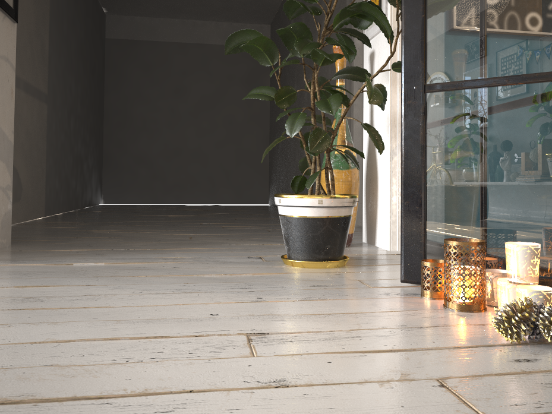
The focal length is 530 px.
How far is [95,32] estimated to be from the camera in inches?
289

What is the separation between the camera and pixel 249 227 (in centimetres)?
414

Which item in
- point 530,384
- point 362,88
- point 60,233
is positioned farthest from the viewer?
point 60,233

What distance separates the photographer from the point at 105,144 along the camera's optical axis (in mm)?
8270

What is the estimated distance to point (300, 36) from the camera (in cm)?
220

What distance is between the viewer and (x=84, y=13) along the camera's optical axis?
656cm

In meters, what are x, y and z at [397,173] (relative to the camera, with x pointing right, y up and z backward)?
(0.63, 0.18, -2.72)

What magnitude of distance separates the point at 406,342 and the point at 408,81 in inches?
36.9

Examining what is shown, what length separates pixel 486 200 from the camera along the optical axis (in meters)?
1.61

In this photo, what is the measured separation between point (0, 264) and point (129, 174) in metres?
6.33

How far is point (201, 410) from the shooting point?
0.81 metres

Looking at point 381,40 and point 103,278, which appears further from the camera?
point 381,40

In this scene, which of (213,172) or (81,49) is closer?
(81,49)

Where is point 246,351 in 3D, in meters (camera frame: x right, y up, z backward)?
(-0.06, -0.29, -1.09)

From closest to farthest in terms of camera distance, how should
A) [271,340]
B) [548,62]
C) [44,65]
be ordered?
[271,340], [548,62], [44,65]

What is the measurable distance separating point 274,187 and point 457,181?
642cm

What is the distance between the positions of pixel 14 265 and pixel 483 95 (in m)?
1.87

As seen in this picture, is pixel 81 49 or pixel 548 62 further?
pixel 81 49

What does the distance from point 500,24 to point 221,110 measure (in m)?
7.21

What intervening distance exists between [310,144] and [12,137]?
1.69m

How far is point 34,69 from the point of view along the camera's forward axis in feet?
15.1

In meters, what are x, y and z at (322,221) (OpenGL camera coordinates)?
(0.19, -0.06, -2.11)

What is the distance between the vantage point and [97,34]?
24.7ft
